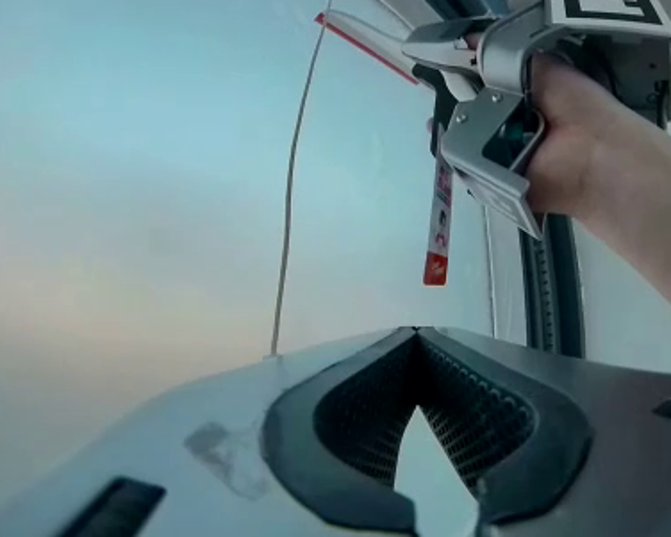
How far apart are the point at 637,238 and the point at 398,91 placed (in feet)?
0.954

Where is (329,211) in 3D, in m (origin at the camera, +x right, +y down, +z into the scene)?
(-0.006, -0.045, 0.214)

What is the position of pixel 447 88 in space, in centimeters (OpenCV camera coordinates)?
(8.3, -14.0, 16.7)

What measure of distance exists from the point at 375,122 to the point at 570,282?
14.19 inches

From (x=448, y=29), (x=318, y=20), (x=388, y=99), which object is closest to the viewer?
(x=448, y=29)

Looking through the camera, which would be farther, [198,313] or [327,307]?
[327,307]

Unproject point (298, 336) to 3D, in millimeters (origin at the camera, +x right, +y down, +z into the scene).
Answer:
(-26, 47, 198)

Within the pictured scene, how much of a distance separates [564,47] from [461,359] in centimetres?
15.4

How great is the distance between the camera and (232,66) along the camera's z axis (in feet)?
0.546

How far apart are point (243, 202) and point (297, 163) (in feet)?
0.170

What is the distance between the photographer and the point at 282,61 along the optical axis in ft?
0.615

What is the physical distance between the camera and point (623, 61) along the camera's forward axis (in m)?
0.056

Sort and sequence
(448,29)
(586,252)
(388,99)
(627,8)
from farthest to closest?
(586,252) > (388,99) > (448,29) > (627,8)

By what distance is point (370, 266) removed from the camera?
23.6 centimetres

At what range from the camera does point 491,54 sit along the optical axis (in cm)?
8.8

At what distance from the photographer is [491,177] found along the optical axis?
98 mm

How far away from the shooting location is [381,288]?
242 mm

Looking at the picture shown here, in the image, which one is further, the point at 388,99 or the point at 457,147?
the point at 388,99

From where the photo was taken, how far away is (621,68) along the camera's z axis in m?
0.060

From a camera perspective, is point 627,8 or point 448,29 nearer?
point 627,8

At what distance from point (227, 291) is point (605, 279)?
1.543 feet

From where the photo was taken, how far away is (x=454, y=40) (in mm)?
118

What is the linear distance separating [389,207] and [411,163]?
6.8 cm
